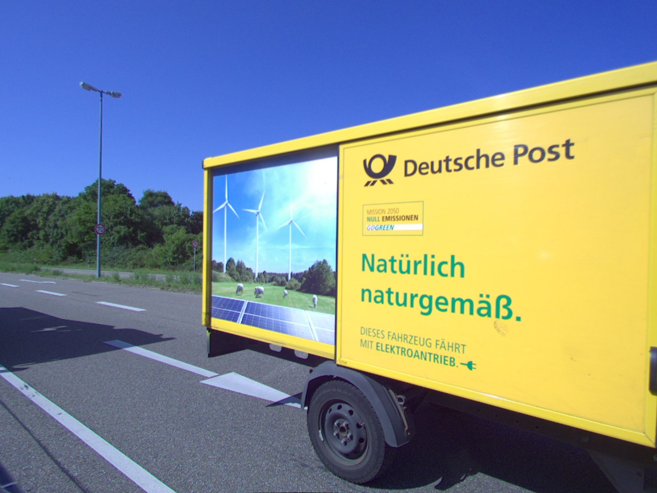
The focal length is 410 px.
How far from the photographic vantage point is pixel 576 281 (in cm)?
185

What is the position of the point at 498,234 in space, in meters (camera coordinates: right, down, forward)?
(0.83, -0.06, 2.08)

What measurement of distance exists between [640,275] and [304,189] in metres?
1.93

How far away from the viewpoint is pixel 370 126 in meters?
2.45

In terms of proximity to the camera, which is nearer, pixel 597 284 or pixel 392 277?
pixel 597 284

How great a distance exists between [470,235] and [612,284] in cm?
61

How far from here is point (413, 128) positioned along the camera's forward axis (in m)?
2.32

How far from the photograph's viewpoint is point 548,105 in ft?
6.30

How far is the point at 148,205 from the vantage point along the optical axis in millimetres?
66614

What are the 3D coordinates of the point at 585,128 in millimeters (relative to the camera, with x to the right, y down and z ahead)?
(1102, -494, 1841)

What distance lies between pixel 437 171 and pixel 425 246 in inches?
15.7

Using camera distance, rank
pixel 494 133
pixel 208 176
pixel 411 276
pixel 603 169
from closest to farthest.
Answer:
pixel 603 169
pixel 494 133
pixel 411 276
pixel 208 176

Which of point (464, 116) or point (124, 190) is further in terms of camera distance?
point (124, 190)

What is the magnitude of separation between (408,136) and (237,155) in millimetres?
1478

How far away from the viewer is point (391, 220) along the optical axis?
2.44 metres

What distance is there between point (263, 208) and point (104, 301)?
38.0 ft

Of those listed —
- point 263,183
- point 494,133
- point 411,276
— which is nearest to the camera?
point 494,133

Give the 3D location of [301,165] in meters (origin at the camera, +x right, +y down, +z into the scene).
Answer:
(-0.20, -0.56, 2.92)

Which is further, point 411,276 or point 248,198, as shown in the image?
point 248,198

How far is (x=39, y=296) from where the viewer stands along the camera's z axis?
559 inches

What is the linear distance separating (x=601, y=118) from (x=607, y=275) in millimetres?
639

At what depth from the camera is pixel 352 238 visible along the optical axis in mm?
2595

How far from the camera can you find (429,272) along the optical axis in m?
2.27
